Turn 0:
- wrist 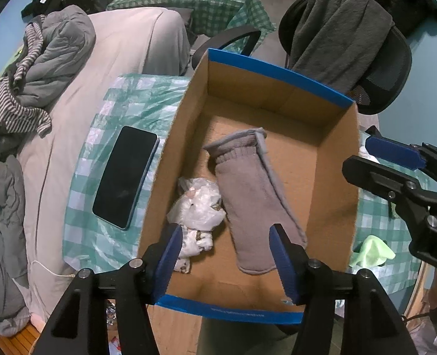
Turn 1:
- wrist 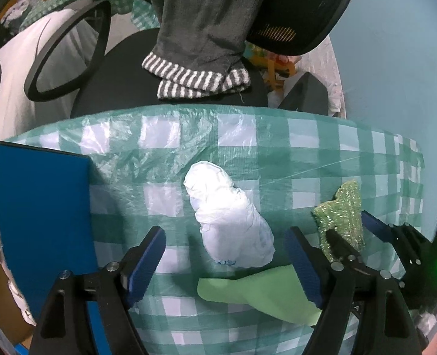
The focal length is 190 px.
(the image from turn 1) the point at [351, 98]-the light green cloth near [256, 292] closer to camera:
the light green cloth near [256, 292]
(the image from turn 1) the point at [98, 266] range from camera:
15 centimeters
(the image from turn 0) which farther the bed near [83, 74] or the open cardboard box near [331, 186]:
the bed
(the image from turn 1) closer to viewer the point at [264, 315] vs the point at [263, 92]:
the point at [264, 315]
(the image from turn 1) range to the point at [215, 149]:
16 centimeters
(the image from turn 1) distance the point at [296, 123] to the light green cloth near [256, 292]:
17 centimeters
